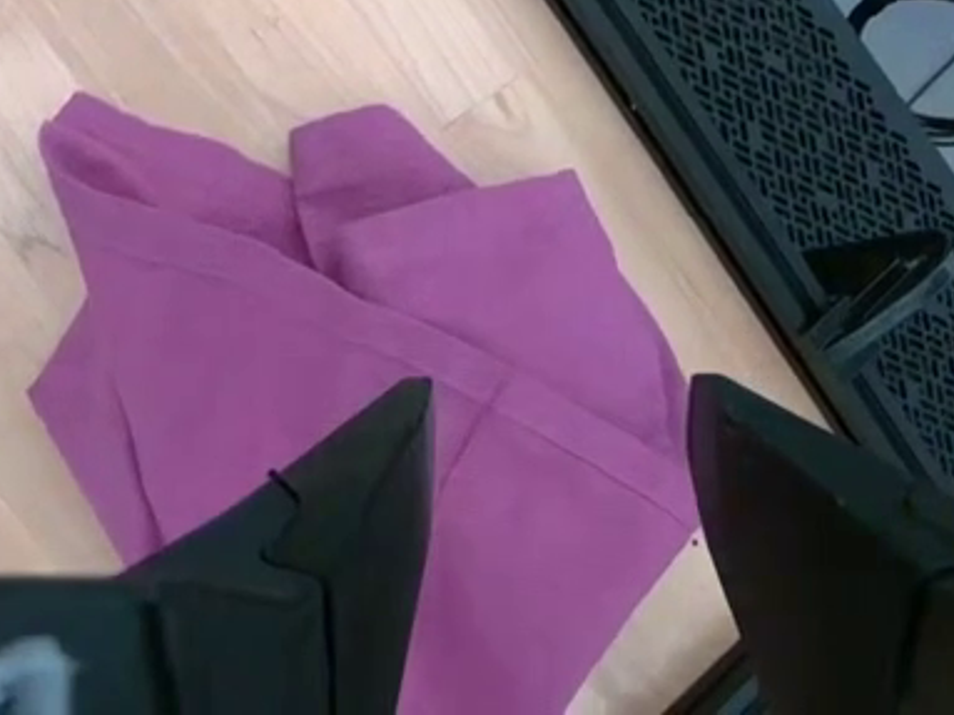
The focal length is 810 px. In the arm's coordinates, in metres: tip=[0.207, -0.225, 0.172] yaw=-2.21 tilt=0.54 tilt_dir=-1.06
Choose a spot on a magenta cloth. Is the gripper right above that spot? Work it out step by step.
Magenta cloth: at (354, 367)
Where the gripper would land: (393, 389)
Gap right in the image ≈ -0.015 m
Gap up in the image ≈ 0.007 m
Image right, in the arm's axes = (cos(yaw), sin(yaw)) = (cos(-2.21), sin(-2.21)) = (-0.597, -0.803)
Image up, in the arm's axes = (-sin(yaw), cos(yaw)) = (0.803, -0.597)
Move = gap right · image right + gap up · image up = -0.015 · (-0.597, -0.803) + 0.007 · (0.803, -0.597) = (0.015, 0.008) m
Target = tip + move = (0.207, -0.225) + (0.015, 0.008) = (0.222, -0.217) m
Length of the move = √(0.015² + 0.008²) = 0.017 m
Lined up (within 0.02 m)? 0.017 < 0.02, so yes
